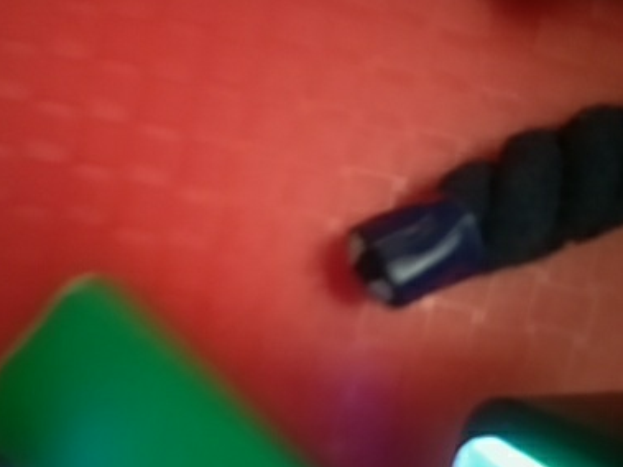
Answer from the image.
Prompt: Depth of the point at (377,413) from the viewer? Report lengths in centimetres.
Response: 9.3 centimetres

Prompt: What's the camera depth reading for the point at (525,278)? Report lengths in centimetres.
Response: 9.9 centimetres

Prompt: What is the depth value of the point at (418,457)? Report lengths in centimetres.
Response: 9.3 centimetres

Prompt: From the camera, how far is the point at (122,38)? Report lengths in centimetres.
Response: 9.2 centimetres

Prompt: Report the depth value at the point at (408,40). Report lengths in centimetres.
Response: 10.0 centimetres

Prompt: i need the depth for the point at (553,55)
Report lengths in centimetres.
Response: 10.4 centimetres

